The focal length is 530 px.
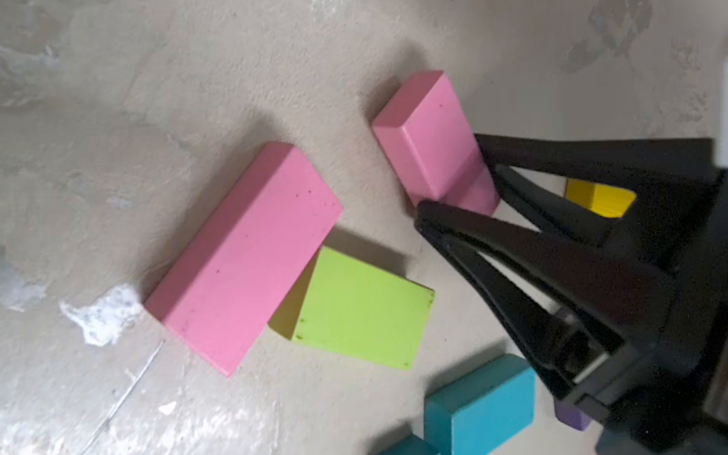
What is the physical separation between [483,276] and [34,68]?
154mm

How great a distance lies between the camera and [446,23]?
0.198 meters

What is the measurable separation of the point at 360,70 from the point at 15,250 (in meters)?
0.113

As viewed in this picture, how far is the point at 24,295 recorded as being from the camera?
0.389 feet

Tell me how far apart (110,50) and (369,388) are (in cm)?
14.2

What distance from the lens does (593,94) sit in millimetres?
277

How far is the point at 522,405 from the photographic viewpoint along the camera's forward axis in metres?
0.253

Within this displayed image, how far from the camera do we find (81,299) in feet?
0.420

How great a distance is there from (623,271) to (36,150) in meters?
0.159

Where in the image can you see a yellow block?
(598, 197)

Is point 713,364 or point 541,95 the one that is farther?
point 541,95

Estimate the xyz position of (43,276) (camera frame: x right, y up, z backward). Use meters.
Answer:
(-0.078, -0.011, -0.121)

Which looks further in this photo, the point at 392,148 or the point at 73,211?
the point at 392,148

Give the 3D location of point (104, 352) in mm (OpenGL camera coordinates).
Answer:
(-69, -31, -134)

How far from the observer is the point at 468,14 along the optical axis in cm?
20.5

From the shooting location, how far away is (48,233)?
12.0cm

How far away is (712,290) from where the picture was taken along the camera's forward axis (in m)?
0.155

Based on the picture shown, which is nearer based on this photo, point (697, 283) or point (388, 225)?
point (697, 283)
